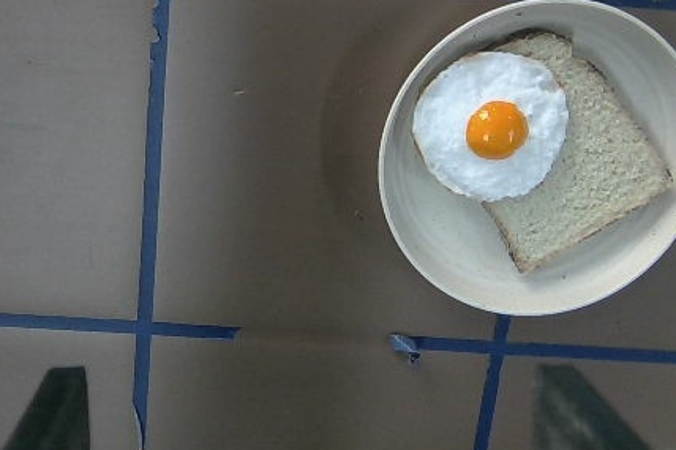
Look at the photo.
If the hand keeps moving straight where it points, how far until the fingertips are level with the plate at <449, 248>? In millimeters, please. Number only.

308

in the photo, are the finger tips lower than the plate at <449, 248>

yes

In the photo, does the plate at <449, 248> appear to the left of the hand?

no

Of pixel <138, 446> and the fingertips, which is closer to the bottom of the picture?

pixel <138, 446>

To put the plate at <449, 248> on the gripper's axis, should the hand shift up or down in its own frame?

down

